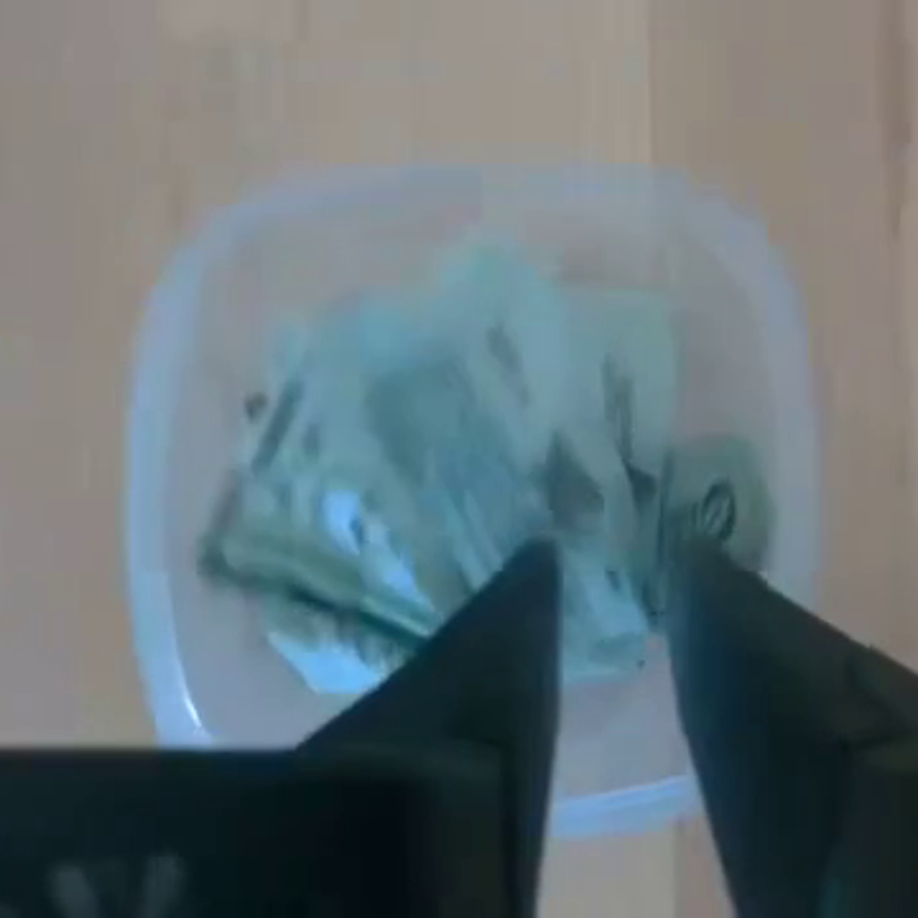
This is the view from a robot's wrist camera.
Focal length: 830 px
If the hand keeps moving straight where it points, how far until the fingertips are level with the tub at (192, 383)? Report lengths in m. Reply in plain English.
Approx. 0.050 m.

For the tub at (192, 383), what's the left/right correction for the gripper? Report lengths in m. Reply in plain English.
About 0.070 m to the left, I think.

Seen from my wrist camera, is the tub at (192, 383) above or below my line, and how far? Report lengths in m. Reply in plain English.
Estimate: 0.015 m up.

